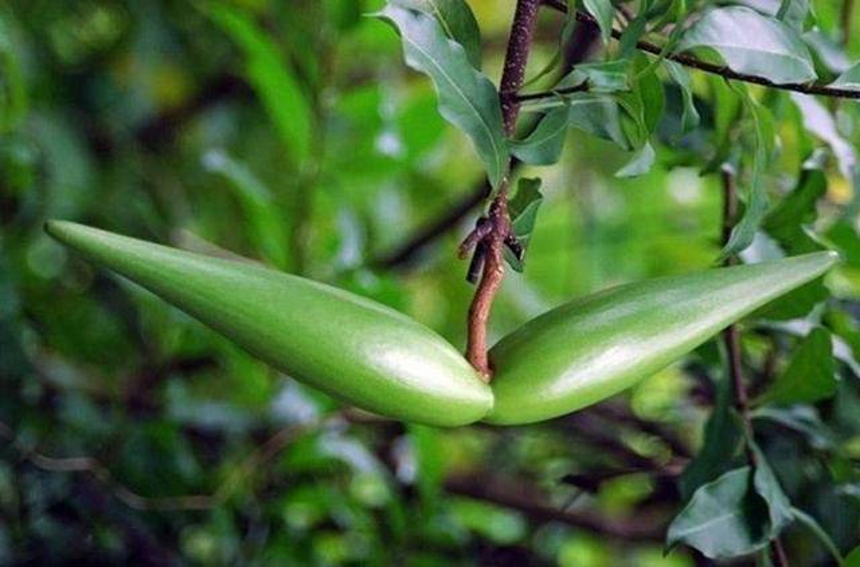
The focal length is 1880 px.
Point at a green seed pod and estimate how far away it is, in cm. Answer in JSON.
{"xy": [304, 329], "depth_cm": 42.4}
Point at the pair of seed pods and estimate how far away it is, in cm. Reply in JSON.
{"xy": [427, 360], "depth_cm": 42.7}
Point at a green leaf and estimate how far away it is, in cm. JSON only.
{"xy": [755, 178], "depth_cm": 47.7}
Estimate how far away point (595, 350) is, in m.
0.43
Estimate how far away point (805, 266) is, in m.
0.46
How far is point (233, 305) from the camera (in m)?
0.43
